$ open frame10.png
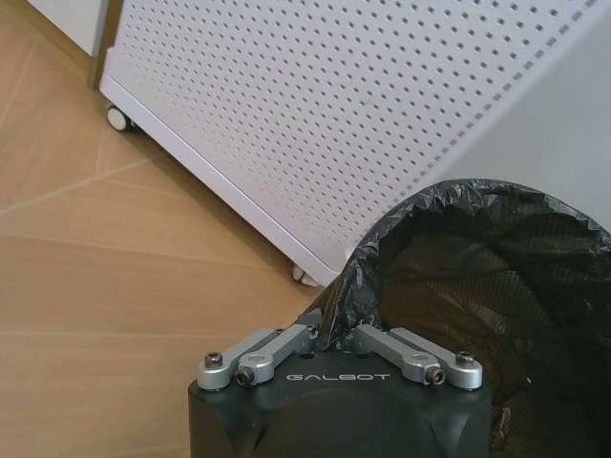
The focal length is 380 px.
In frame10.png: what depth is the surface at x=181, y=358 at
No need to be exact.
0.51 metres

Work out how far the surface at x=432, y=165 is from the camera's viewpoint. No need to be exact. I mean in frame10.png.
0.49 metres

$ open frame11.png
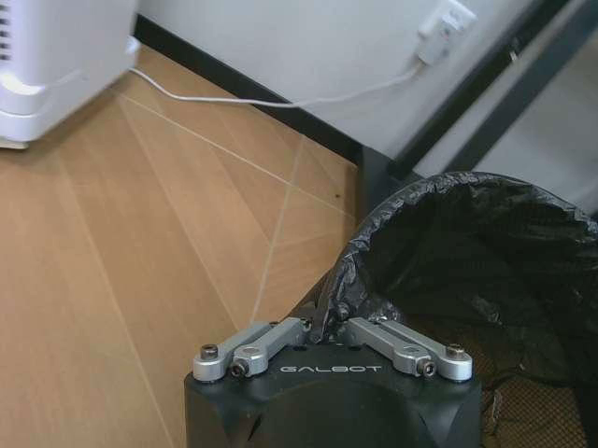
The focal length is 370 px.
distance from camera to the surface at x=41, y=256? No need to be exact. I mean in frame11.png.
0.46 metres

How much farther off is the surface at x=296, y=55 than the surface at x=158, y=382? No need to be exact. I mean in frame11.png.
0.42 metres

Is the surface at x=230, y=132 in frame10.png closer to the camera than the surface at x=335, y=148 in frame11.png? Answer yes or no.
yes

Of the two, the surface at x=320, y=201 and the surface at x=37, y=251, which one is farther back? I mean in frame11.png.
the surface at x=320, y=201

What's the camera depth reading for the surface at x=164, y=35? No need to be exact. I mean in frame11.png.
0.86 metres

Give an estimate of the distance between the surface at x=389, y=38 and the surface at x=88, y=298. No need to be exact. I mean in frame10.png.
0.50 metres

